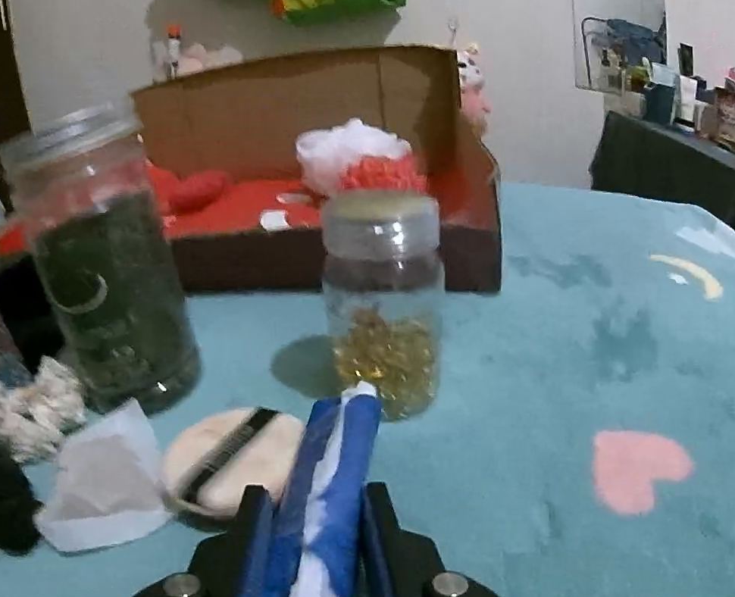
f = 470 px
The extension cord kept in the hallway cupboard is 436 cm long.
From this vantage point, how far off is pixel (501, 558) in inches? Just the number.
4.6
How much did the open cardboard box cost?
The photo can't tell.
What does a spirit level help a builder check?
It shows whether a surface is perfectly horizontal or vertical.
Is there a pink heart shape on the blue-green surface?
Yes, there is.
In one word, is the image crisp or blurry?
Blurry
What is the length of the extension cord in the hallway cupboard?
436 cm
